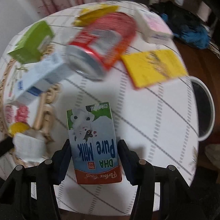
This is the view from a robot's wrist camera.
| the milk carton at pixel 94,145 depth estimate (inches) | 3.9 |
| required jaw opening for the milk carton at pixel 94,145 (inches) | 1.8 |
